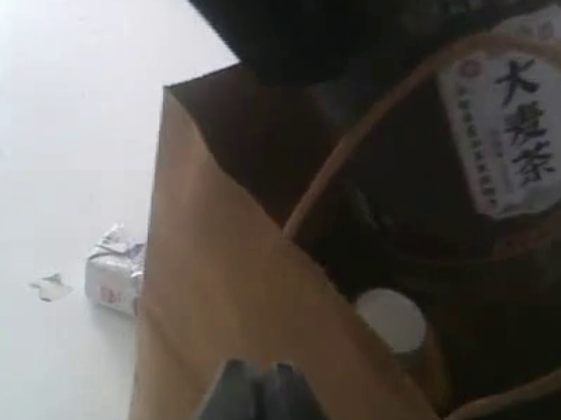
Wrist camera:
Give me the depth of the white-capped bottle at (388, 320). Use a full sentence.
Answer: Along the camera's viewing axis, the white-capped bottle at (388, 320) is 33.4 cm out.
Determine whether the spot at (402, 72) is positioned farther from the camera than the spot at (279, 256).
Answer: nope
The spot at (207, 361) vs the spot at (93, 299): is the first one farther from the camera?
Answer: nope
Is the spot at (37, 270) in excess of 20 cm from the lens?
Answer: yep
Is it more than 71 cm from the camera to the spot at (92, 297)?
Answer: nope
